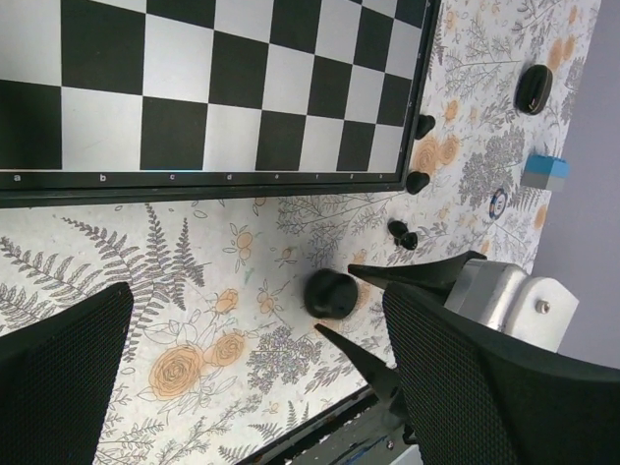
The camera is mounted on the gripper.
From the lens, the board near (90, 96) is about 0.183 metres away.
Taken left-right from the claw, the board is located 0.074 metres to the left.
